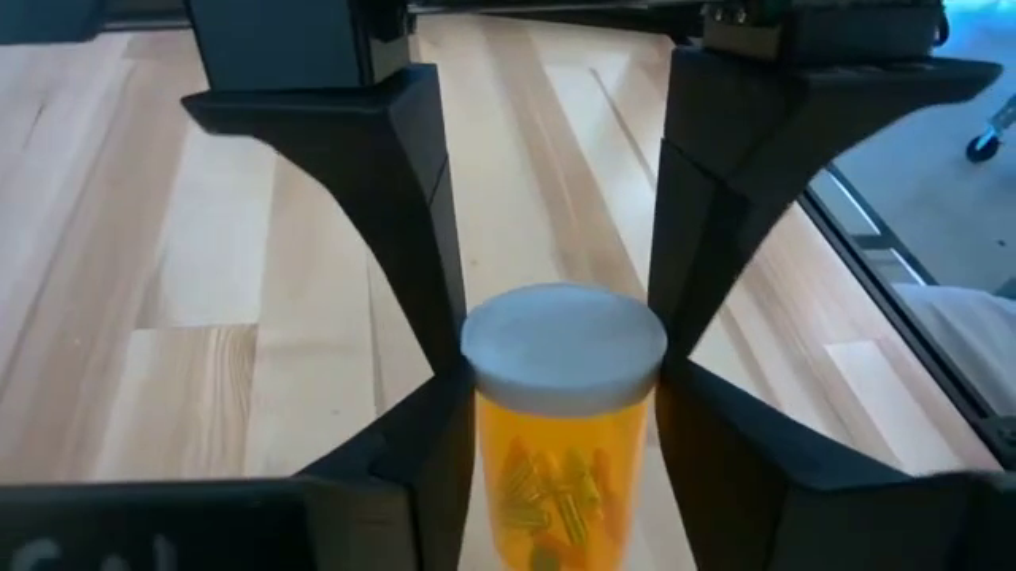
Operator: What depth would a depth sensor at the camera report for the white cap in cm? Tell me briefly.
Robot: That's 10.9 centimetres.
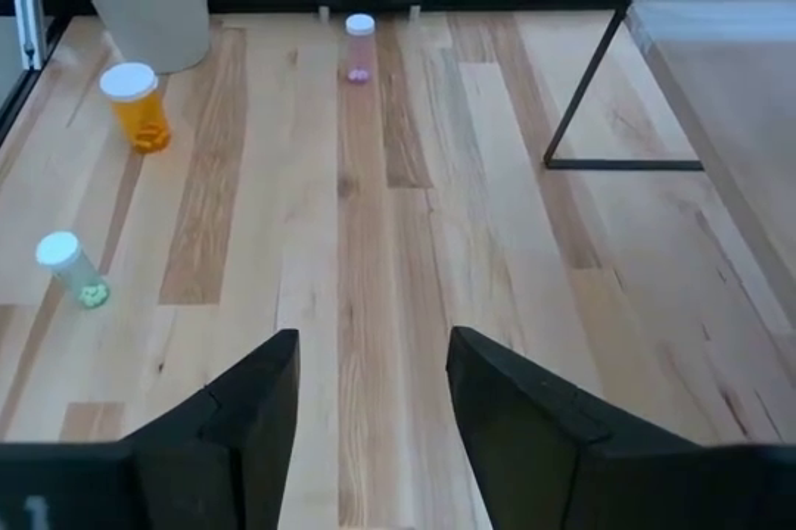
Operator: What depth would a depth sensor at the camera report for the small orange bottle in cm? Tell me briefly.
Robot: That's 39.6 centimetres.
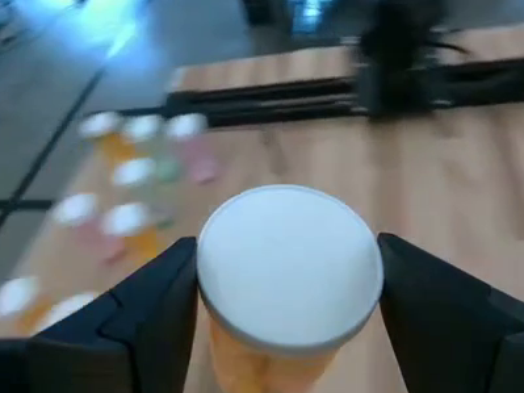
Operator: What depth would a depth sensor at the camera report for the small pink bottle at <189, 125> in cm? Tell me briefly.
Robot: That's 35.1 centimetres.
